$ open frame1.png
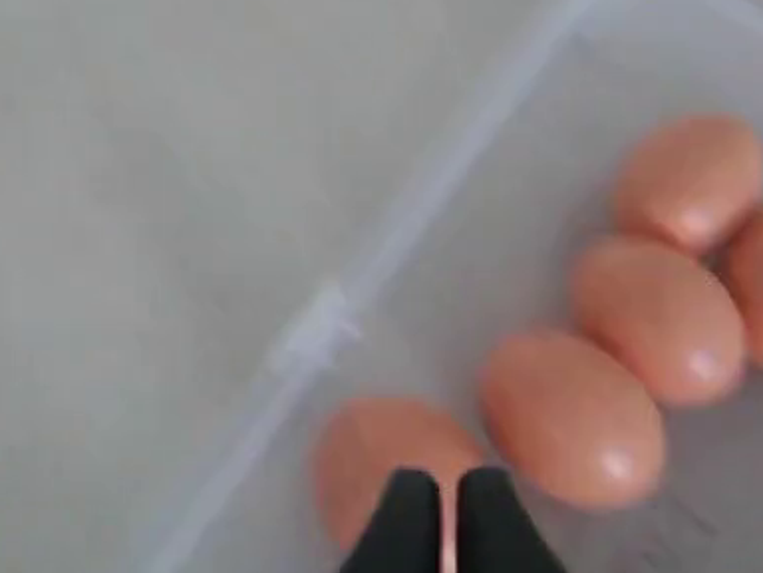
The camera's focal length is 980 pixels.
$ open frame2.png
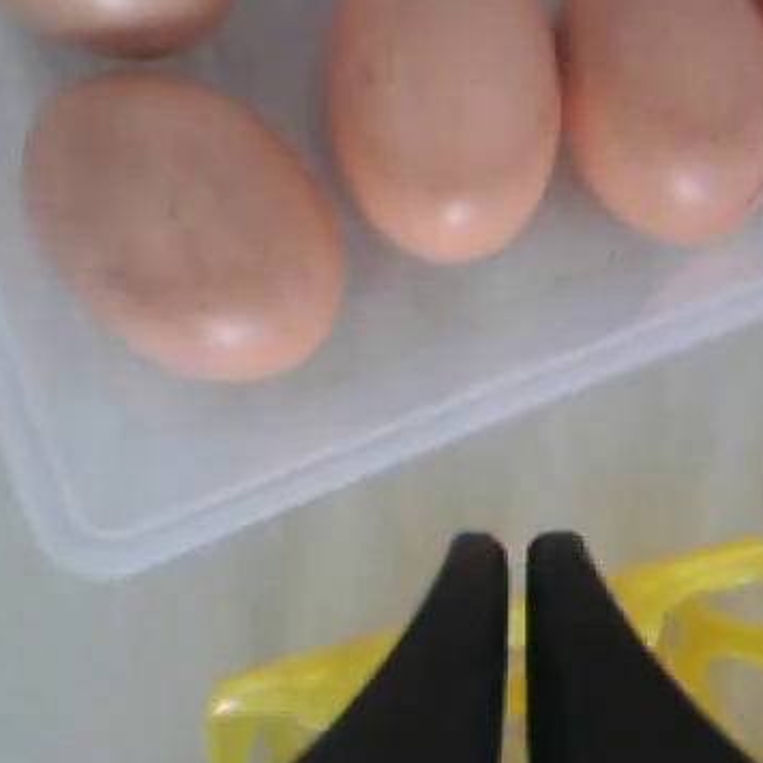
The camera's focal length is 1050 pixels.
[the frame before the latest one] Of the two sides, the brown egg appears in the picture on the right.
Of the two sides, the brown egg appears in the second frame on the left.
